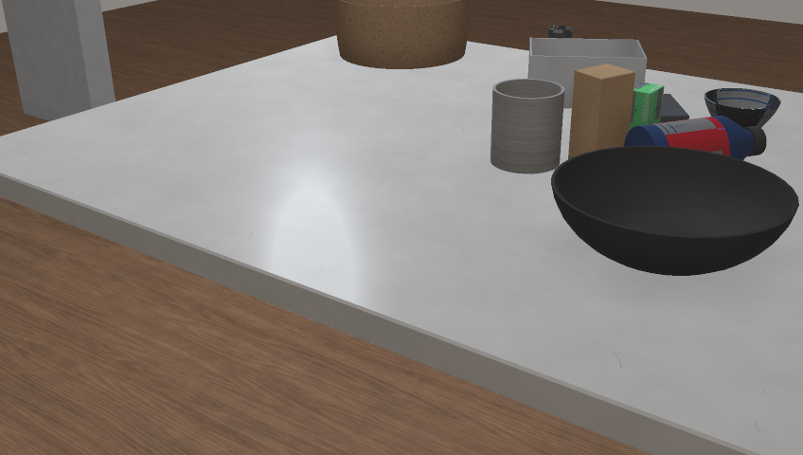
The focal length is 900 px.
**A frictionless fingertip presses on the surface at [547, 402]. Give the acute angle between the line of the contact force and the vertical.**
90 deg

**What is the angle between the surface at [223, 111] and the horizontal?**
0 deg

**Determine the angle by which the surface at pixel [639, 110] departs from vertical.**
0 deg

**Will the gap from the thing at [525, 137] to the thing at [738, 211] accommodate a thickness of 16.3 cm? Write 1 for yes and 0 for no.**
0

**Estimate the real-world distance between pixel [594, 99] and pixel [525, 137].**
7.8 cm

